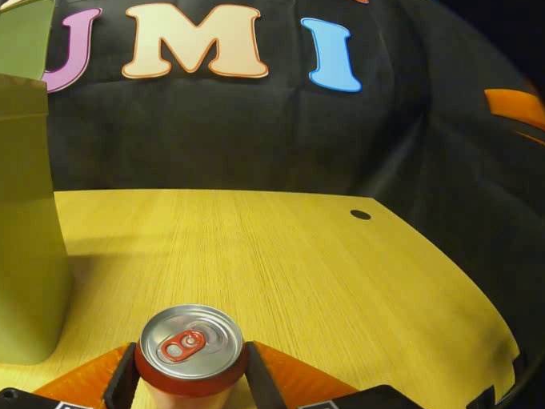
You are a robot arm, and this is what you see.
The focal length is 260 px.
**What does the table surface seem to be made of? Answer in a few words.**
Wood or wood-look laminate

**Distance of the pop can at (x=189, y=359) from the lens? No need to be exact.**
The camera is 9 centimetres from the pop can at (x=189, y=359).

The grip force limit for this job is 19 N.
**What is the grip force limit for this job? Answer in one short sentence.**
The grip force limit is 19 N.

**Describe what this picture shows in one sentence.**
A gripper with orange and black fingers is around a drink can at a yellowish wood-grain table, with a green container on the left and colourful letters on a black backdrop behind.

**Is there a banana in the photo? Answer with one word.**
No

